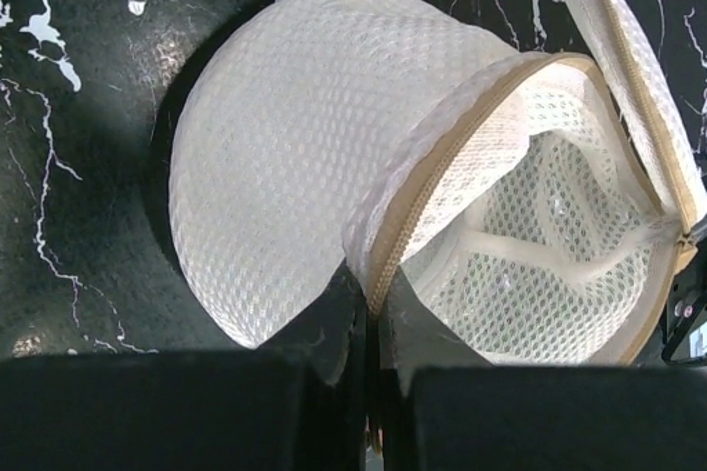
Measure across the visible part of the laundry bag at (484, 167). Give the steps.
Actual size ~ 17.8 cm
Endpoints: (190, 288), (668, 93)
Size in pixels = sqrt((668 - 190)**2 + (288 - 93)**2) = 516 px
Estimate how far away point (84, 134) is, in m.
0.19
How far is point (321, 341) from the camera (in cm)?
8.5
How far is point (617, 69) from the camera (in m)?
0.18
